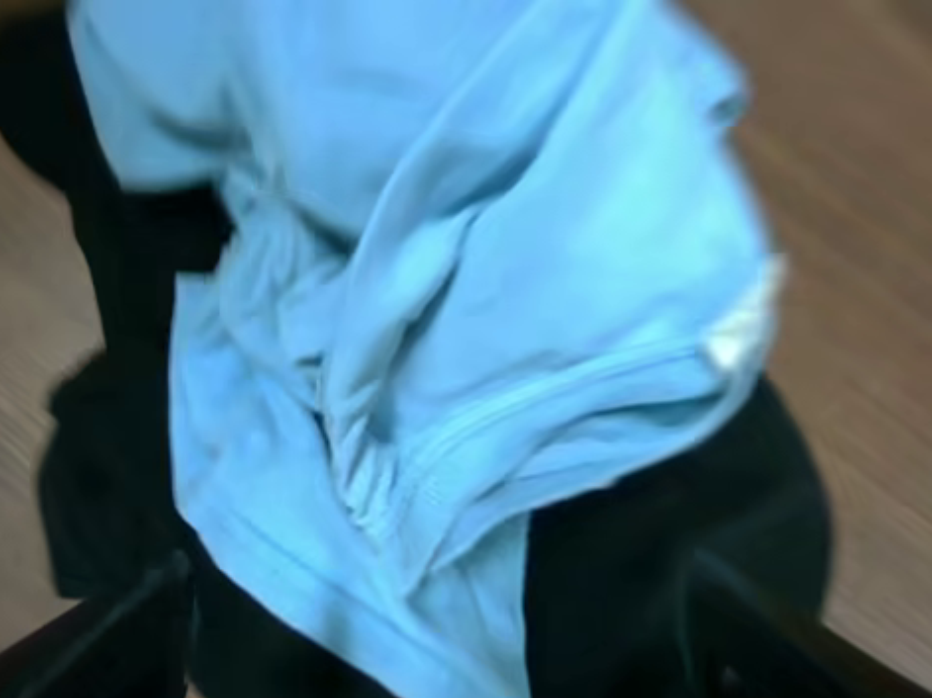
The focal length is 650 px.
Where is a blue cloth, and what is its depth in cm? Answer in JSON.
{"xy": [473, 327], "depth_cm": 15.6}
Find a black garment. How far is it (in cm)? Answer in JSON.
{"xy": [729, 501], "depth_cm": 21.3}
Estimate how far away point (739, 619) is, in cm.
7.7
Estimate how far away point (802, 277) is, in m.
0.27
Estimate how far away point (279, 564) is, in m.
0.18
